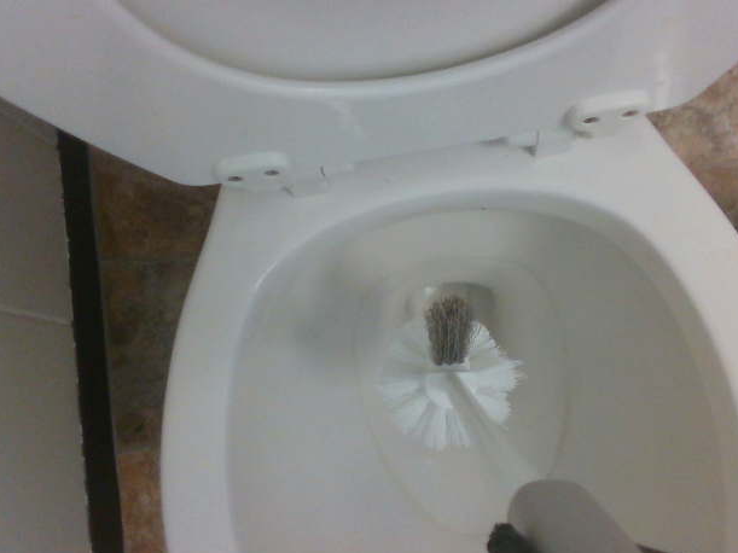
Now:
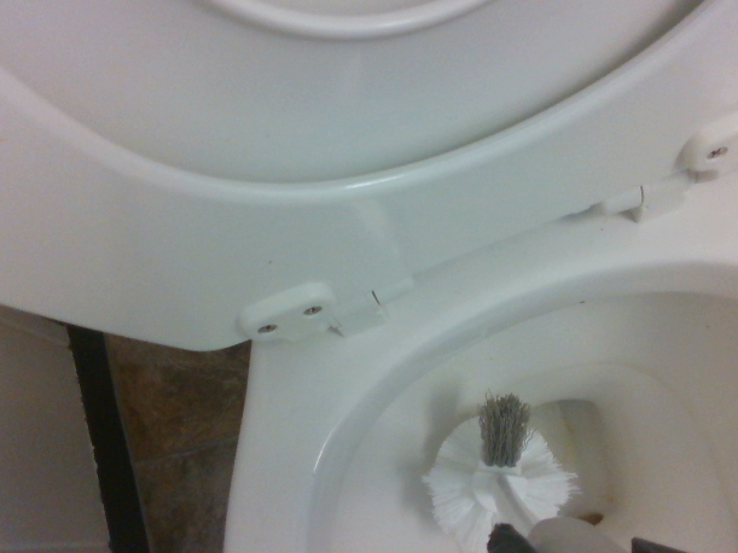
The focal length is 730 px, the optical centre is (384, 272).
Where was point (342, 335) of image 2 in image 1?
[292, 195]
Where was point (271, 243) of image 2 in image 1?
[249, 118]
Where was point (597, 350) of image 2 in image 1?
[498, 248]
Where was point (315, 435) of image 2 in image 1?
[258, 265]
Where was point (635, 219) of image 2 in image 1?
[533, 154]
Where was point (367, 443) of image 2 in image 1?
[298, 280]
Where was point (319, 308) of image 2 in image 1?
[277, 172]
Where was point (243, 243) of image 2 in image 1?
[228, 115]
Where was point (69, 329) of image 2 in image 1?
[59, 132]
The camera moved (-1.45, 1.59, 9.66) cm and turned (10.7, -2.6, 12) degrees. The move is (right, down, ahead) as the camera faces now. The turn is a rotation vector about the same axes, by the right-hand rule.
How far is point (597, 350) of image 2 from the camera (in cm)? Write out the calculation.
Match in image 1: (498, 248)
Lens distortion: small
With the camera's turn undone = (498, 248) rotated by (-10.7, 2.6, -12) degrees = (540, 357)
Shift in x = 540 - 597 = -57 px
Pixels from centre = 540 - 384 = 156 px
Depth = (focal length * move right - pixels from centre * move ahead) / shift = (730 * (-1.45) - 156 * 9.66) / (-57) = (-1058.5 - 1506.96) / (-57) = -2565.46 / (-57) = 45.0 cm
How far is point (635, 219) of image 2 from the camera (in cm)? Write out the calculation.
Match in image 1: (533, 154)
Lens distortion: small
With the camera's turn undone = (533, 154) rotated by (-10.7, 2.6, -12) degrees = (551, 258)
Shift in x = 551 - 635 = -84 px
Pixels from centre = 551 - 384 = 167 px
Depth = (focal length * move right - pixels from centre * move ahead) / shift = (730 * (-1.45) - 167 * 9.66) / (-84) = (-1058.5 - 1613.22) / (-84) = -2671.72 / (-84) = 31.8 cm
